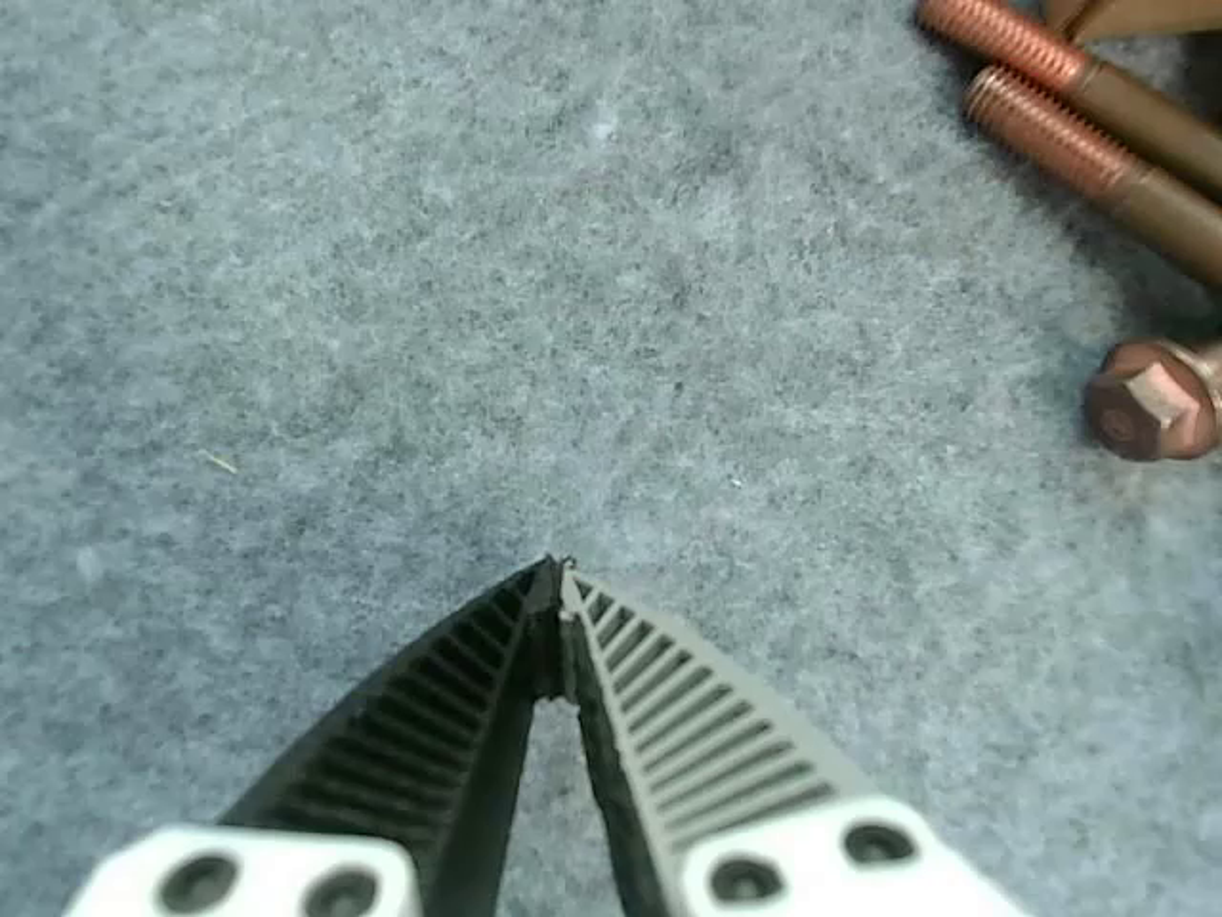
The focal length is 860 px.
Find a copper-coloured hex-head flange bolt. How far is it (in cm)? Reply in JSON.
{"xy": [1156, 390], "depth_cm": 12.3}
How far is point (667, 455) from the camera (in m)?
0.14
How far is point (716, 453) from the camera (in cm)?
13.7
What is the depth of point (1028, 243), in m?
0.14
